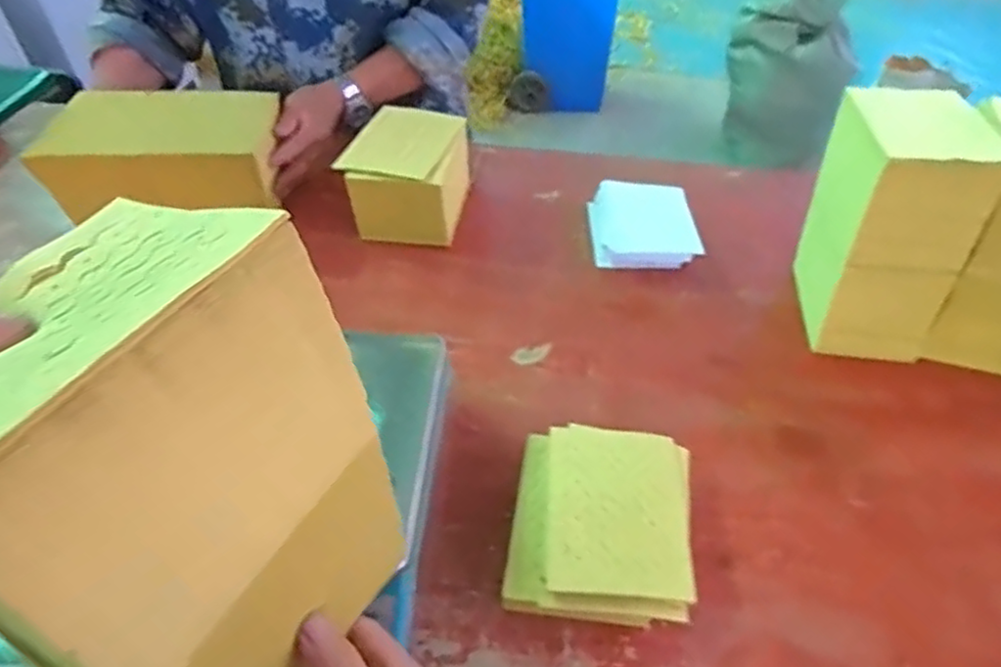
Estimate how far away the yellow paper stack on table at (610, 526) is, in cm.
56.4
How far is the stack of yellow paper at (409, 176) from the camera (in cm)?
86.0
